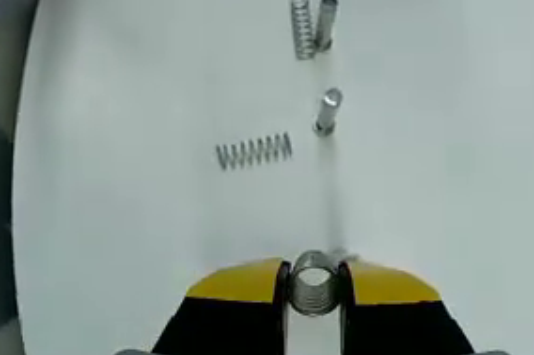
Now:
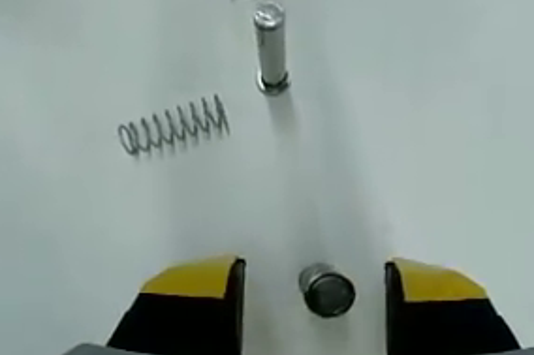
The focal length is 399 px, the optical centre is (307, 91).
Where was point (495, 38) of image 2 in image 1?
[483, 108]
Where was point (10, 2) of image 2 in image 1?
[108, 30]
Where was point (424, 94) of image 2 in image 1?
[424, 146]
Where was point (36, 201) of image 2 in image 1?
[139, 195]
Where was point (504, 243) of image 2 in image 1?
[466, 254]
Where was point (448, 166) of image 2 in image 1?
[434, 197]
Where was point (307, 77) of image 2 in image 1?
[346, 126]
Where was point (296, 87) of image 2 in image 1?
[338, 132]
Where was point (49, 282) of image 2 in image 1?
[146, 255]
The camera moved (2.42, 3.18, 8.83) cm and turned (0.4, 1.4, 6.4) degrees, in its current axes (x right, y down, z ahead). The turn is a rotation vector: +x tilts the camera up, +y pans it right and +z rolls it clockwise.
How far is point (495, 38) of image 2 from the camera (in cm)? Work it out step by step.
Match in image 1: (483, 108)
Lens distortion: too large to triangulate
Depth by eye ≈ 21.8 cm
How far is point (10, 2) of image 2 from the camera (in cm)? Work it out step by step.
Match in image 1: (108, 30)
Lens distortion: too large to triangulate
Depth by eye ≈ 21.6 cm
